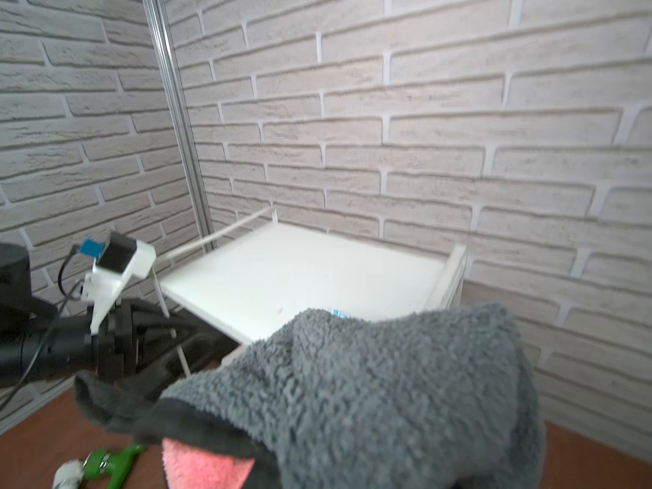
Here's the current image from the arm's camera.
**Tell me the distance from the camera to pixel <268, 146>. [cm] Just the number.**
68.5

**Tell me the distance from the camera to pixel <52, 94>. [cm] Just the number.**
57.4

**Tell me the distance from the camera to pixel <1, 103>. [cm] Just the number.**
51.5

**Tell me the distance from the camera to pixel <558, 213>. [cm] Just the number.**
43.2

**Tell me the distance from the camera to pixel <450, 77>. [cm] Just the number.**
44.3

**Tell me the distance from the camera to pixel <147, 51>. [cm] Just the number.**
71.5

